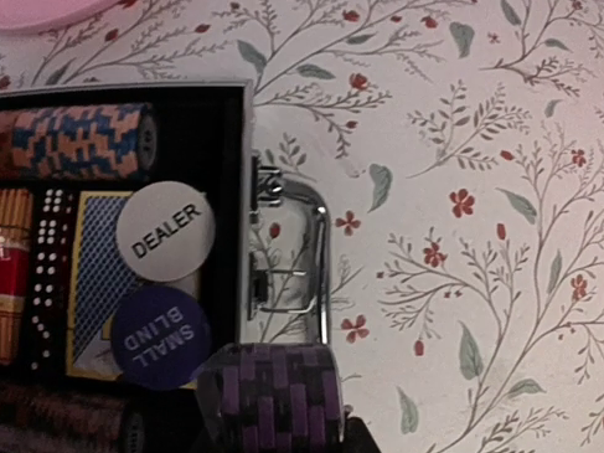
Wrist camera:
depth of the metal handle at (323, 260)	0.206 m
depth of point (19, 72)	0.229 m
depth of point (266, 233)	0.216 m
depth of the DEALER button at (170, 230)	0.183 m
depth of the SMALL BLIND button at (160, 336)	0.172 m
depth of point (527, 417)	0.202 m
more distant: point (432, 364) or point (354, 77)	point (354, 77)
